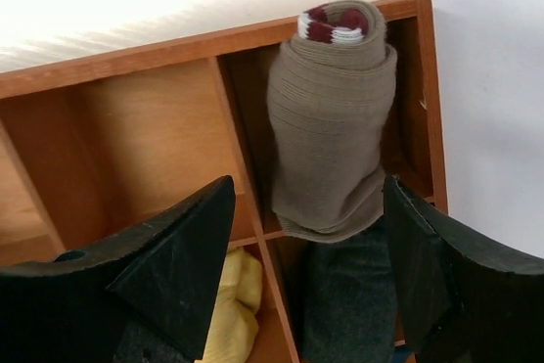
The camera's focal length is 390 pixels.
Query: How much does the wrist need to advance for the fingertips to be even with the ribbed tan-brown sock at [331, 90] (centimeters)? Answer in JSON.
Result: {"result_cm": 2.4}
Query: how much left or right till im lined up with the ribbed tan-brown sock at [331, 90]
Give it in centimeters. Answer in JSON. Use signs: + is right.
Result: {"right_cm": 0.9}
